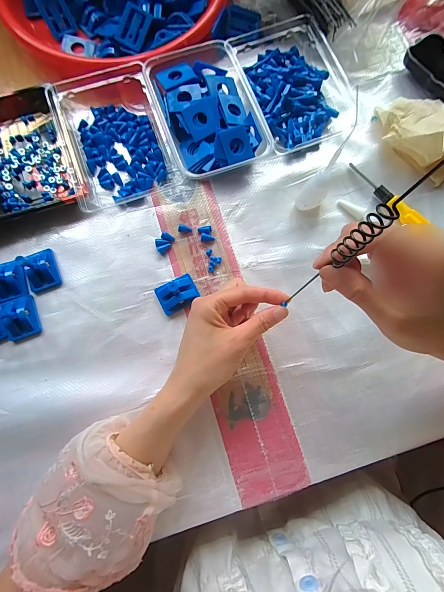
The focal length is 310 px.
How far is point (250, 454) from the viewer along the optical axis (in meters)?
0.317

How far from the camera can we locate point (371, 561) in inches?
10.40

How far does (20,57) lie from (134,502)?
0.551 meters

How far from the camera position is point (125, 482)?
242 millimetres

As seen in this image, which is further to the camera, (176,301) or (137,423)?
(176,301)

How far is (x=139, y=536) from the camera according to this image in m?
0.242

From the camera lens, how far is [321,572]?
0.274 m

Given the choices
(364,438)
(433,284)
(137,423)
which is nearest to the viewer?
(433,284)

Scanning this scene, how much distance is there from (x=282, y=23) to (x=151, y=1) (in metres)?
0.172

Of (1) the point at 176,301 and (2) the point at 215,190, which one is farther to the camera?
(2) the point at 215,190

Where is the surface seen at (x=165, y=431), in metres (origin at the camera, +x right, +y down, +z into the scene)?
(-0.049, 0.118, 0.267)

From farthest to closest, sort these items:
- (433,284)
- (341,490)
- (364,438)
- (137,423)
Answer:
1. (341,490)
2. (364,438)
3. (137,423)
4. (433,284)

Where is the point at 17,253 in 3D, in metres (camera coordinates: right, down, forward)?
(-0.241, -0.050, 0.362)

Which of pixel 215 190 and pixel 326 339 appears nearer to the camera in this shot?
pixel 326 339

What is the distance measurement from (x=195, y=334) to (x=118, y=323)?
4.43 inches

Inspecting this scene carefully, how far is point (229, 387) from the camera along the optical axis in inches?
13.06

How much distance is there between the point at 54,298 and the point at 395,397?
0.394 meters

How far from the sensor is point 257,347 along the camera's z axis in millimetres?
341

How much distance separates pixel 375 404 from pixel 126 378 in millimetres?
269

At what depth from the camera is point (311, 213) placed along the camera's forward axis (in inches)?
14.92

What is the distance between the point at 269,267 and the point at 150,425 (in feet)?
0.683

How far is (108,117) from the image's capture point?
392 mm

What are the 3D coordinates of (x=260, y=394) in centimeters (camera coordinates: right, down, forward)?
(4.1, 10.5, 33.0)
